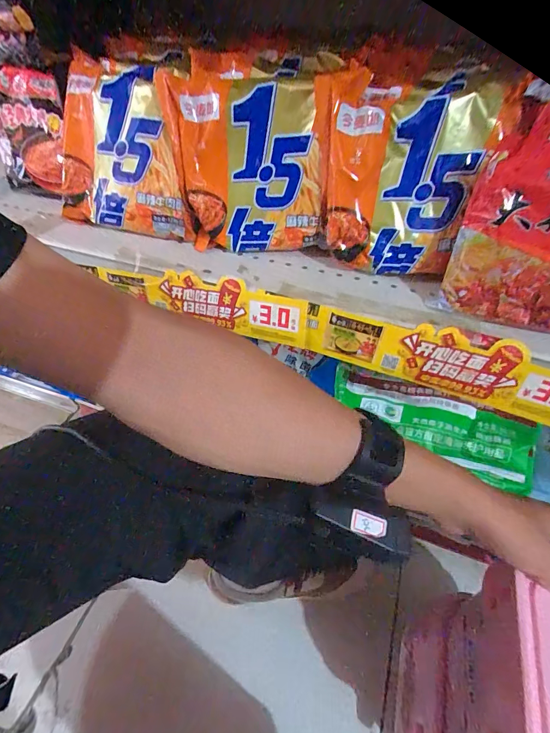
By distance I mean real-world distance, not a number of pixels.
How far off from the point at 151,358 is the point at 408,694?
2.152 feet

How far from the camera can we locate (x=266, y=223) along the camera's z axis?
0.379 m

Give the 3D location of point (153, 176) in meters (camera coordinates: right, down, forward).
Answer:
(-0.124, -0.194, 0.383)

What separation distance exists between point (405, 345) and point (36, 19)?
1.610ft

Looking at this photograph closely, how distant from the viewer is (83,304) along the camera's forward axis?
189mm

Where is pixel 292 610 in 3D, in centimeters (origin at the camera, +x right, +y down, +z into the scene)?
(3.0, 42.0, 64.6)

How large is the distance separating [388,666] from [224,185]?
0.713 m

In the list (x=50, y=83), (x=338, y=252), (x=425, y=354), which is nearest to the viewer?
(x=425, y=354)

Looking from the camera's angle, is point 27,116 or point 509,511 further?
point 27,116

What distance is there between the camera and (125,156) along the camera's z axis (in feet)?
1.263

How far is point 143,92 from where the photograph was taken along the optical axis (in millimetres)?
363

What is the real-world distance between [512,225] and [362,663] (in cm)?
65.5

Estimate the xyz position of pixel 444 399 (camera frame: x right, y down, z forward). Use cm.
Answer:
(21.1, 4.1, 46.7)

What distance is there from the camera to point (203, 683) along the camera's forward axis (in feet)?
1.968

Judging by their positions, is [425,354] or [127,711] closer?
[425,354]

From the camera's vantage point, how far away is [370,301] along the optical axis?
0.356 meters

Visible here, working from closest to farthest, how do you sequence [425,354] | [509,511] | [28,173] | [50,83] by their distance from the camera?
[509,511] → [425,354] → [50,83] → [28,173]

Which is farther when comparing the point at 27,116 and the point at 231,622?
the point at 231,622

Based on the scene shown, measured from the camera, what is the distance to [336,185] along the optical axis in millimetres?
346

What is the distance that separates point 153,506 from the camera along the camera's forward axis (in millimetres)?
376

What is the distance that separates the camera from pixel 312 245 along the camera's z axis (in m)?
0.381

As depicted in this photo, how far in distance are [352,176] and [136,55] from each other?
11.10 inches

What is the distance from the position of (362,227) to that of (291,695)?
687 millimetres
